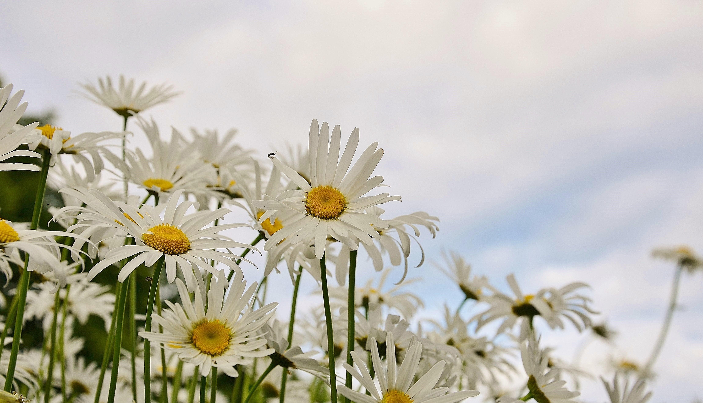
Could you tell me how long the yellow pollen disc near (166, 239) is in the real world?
Around 20 mm long.

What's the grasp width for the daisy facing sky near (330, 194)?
Best guess: 64 mm.

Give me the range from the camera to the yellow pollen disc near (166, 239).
It's roughly 279 mm from the lens.

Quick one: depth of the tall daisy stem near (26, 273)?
288 mm, roughly.

